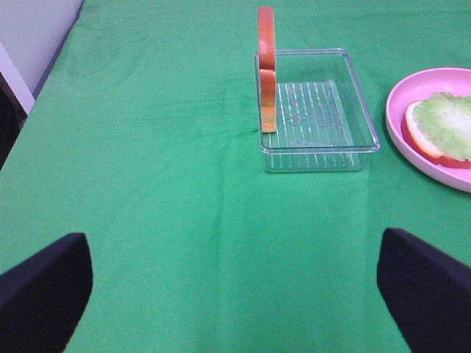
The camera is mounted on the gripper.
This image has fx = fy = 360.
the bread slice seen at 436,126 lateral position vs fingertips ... 252mm right.
